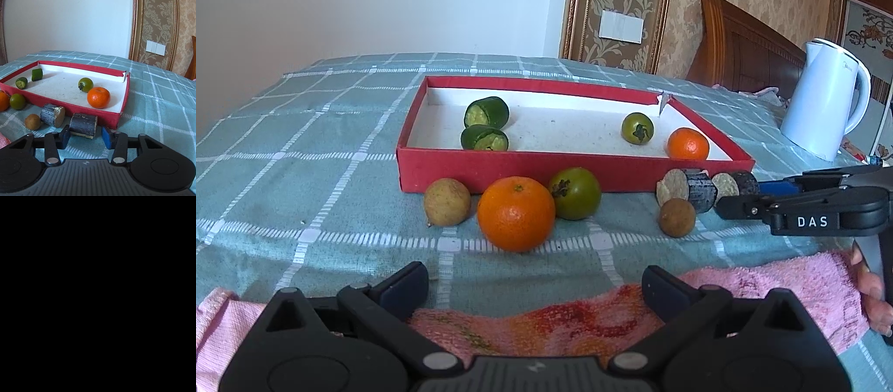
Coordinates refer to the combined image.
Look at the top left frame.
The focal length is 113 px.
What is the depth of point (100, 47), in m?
0.826
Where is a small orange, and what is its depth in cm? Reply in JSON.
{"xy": [98, 97], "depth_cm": 19.6}
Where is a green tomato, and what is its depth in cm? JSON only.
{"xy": [86, 85], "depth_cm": 24.4}
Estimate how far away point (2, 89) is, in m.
0.240
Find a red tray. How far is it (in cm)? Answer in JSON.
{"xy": [63, 104], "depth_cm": 17.2}
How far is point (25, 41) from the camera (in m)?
0.853
